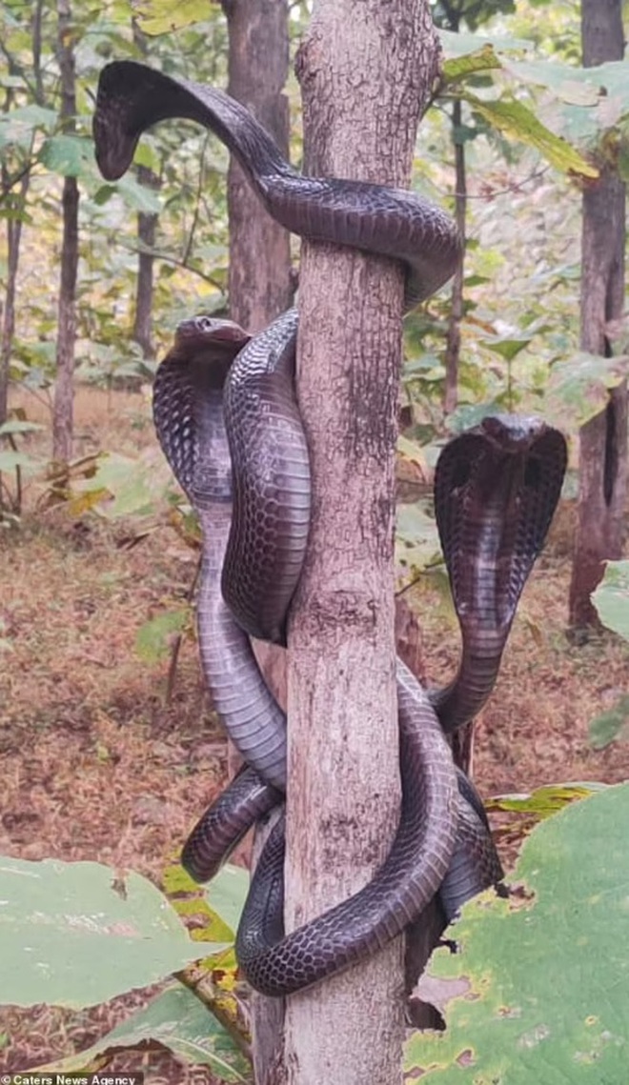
distance from the thin tree in background located at (261, 304) to the green leaf located at (531, 133): 0.4 m
farther target (the green leaf located at (531, 133), the twig located at (180, 638)): the twig
the thin tree in background located at (261, 304) camera depth: 1.8 m
the spot at pixel (243, 220)-the spot at pixel (377, 71) closer to camera: the spot at pixel (377, 71)
the spot at pixel (188, 437) depth: 1.1 m
